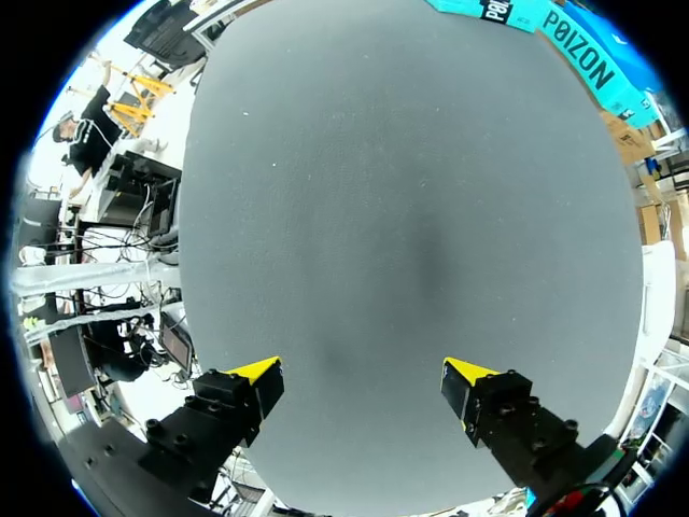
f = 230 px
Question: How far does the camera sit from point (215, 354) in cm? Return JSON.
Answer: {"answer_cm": 22.1}

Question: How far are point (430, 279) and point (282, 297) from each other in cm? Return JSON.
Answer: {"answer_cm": 13.5}

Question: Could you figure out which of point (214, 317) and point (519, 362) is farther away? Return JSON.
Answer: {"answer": "point (214, 317)"}

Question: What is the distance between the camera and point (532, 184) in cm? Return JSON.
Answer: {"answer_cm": 16.8}

